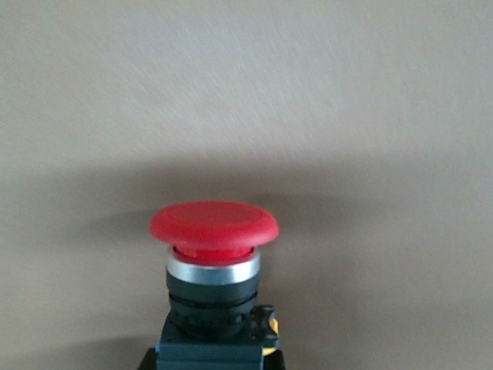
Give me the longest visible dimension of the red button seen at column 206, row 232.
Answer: 39 mm
